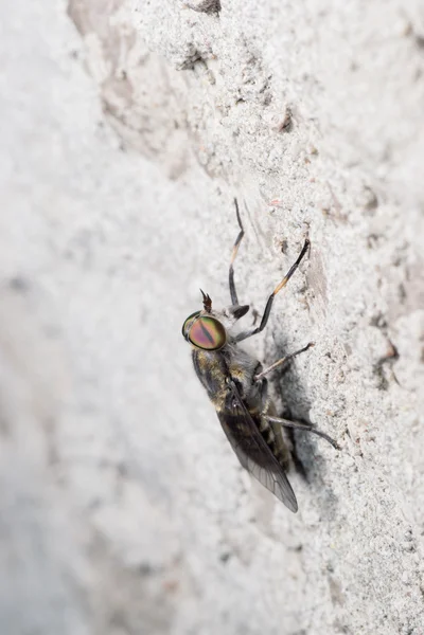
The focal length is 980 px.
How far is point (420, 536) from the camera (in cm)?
5.5
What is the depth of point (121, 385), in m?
0.083
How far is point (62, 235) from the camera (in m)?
0.081
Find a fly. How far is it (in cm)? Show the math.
Location: (246, 385)
Endpoints: (235, 199), (288, 508)
Apparent size = √((288 - 235)² + (508 - 199)²) = 314 px
True size ≈ 2.2 cm
Distance = focal length × true size / apparent size = 980 × 2.2 / 314 = 6.9 cm
